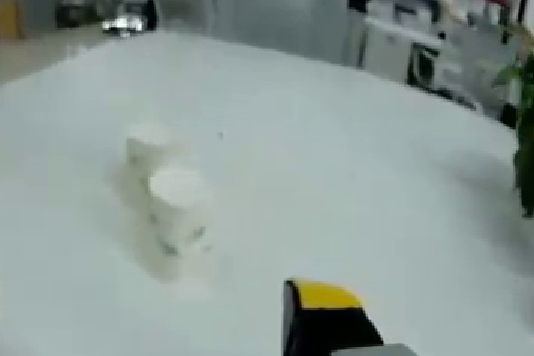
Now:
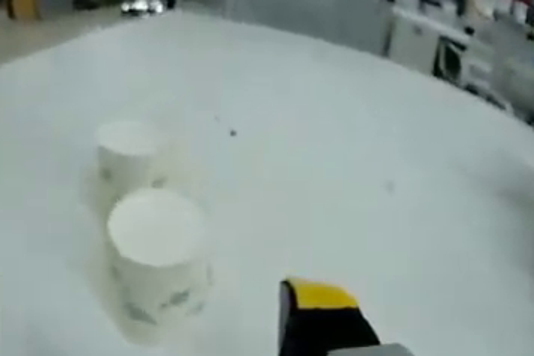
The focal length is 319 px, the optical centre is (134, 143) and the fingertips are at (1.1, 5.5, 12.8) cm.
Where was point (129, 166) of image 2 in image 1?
[151, 154]
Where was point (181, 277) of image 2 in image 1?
[200, 216]
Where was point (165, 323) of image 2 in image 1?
[188, 257]
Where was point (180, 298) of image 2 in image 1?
[198, 234]
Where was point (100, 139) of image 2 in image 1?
[128, 133]
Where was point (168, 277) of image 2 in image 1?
[192, 216]
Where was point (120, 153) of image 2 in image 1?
[145, 142]
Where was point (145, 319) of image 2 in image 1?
[174, 252]
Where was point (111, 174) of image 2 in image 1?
[137, 160]
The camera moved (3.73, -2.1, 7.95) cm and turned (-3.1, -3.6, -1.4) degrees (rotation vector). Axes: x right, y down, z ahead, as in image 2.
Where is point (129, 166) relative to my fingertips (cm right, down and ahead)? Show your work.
Match in image 1: (151, 154)
Lens distortion: small
Corrected for the turn = (151, 154) rotated by (3.1, 3.6, 1.4) degrees = (171, 137)
Disparity in x = 171 - 129 = 42 px
Pixels from centre = 171 - 134 = 37 px
Depth = (focal length · move right - pixels from centre · move ahead) / disparity = (319 · 3.73 - 37 · 7.95) / 42 = (1189.87 - 294.15) / 42 = 895.72 / 42 = 21.3 cm
Right of the camera = (x - centre x) · depth / focal length = (129 - 134) · 21.3 / 319 = -0.3 cm
Down from the camera = (y - centre y) · depth / focal length = (166 - 143) · 21.3 / 319 = 1.5 cm
Offset = (right, down, depth) - fingertips = (-0.3, 1.5, 21.3) - (1.1, 5.5, 12.8) = (-1.4, -4.0, 8.5) cm
Would closing now pinch that exact spot? no
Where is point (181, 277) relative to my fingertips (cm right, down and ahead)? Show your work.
Match in image 1: (200, 216)
Lens distortion: too large to triangulate
Depth by eye ≈ 14.0 cm
Right of the camera ≈ 2.2 cm
Down from the camera ≈ 6.3 cm
Offset = (right, down, depth) - fingertips = (2.2, 6.3, 14.0) - (1.1, 5.5, 12.8) = (1.1, 0.8, 1.2) cm
Would closing now pinch that exact spot? maybe
